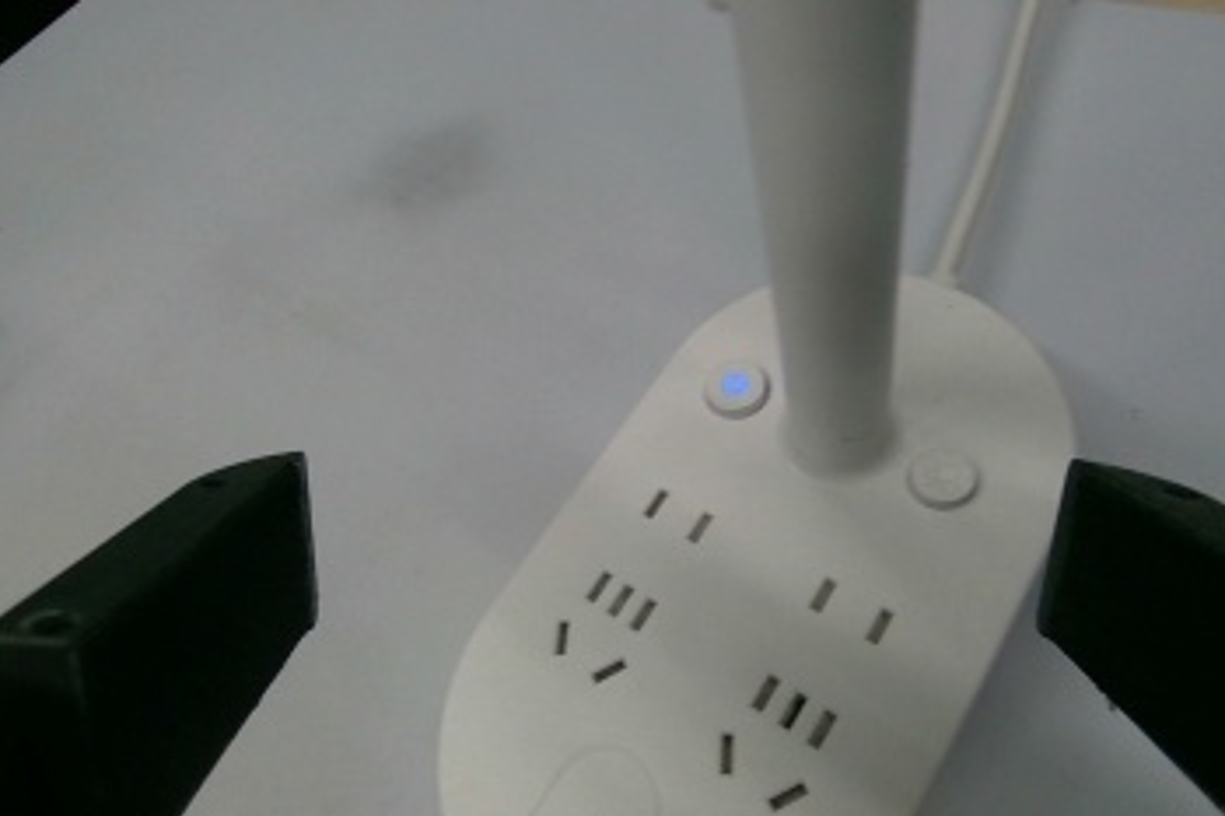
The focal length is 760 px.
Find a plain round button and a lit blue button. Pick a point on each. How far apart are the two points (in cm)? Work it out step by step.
Plain round button: pixel (943, 478), depth ≈ 16.3 cm
Lit blue button: pixel (736, 390), depth ≈ 18.8 cm
Gap in the image plane ≈ 4.5 cm
Depth gap = 18.8 - 16.3 = 2.5 cm
Distance = sqrt(gap in the image plane^2 + depth gap^2) = sqrt(4.5^2 + 2.5^2) = 5.1 cm
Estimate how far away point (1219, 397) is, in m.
0.18
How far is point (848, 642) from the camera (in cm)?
15.4
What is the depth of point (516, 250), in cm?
28.2
